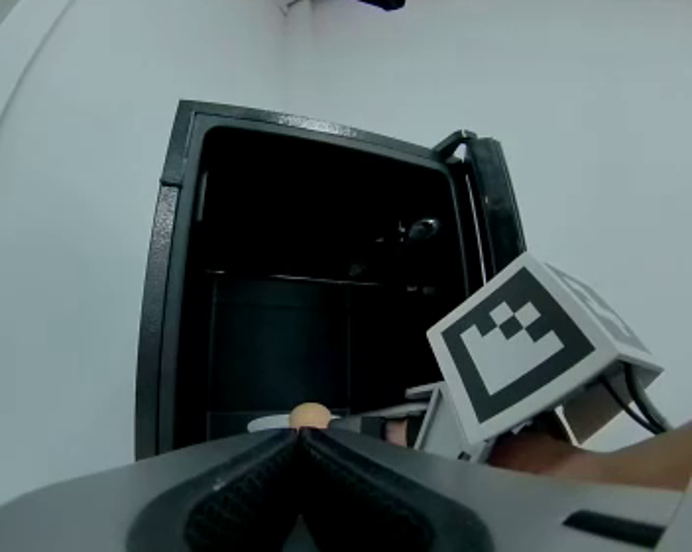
Q: At what distance from the camera does the point at column 99, row 329 appear? Measure in cm. Just the number.
A: 45.5
Q: At what distance from the camera does the point at column 547, row 148 appear? Measure in cm. Just the number.
A: 90.4
Q: At what distance from the camera does the point at column 97, row 71 appear? Measure in cm. Just the number.
A: 43.4
